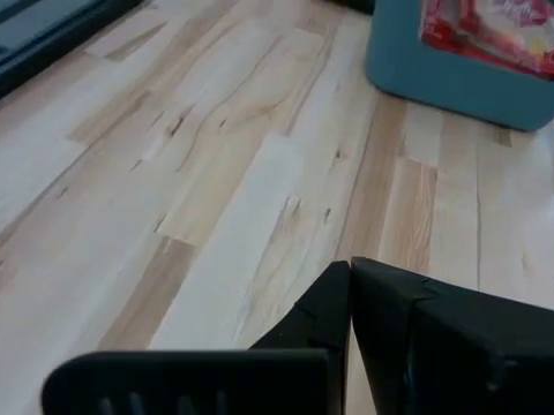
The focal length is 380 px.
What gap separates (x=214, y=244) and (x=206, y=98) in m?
0.17

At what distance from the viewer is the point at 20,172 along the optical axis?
311mm

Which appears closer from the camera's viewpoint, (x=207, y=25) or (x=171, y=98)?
(x=171, y=98)

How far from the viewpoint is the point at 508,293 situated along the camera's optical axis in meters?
0.29

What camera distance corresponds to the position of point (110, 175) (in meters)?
0.32

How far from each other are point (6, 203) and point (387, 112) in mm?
363

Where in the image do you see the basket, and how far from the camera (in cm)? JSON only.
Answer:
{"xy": [462, 93], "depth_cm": 41.0}

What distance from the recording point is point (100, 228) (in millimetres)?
289

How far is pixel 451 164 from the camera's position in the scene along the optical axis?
1.247 ft

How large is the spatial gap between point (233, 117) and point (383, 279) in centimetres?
32.6

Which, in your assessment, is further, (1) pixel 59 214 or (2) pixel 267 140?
(2) pixel 267 140

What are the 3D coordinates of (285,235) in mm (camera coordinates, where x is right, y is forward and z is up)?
(8, 304, -23)

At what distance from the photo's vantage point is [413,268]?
298 millimetres

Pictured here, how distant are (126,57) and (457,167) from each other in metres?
0.37

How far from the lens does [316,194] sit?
334 mm

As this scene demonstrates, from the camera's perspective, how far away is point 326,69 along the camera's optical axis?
1.487 feet

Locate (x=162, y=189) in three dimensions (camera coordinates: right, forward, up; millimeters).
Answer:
(-93, 318, 15)
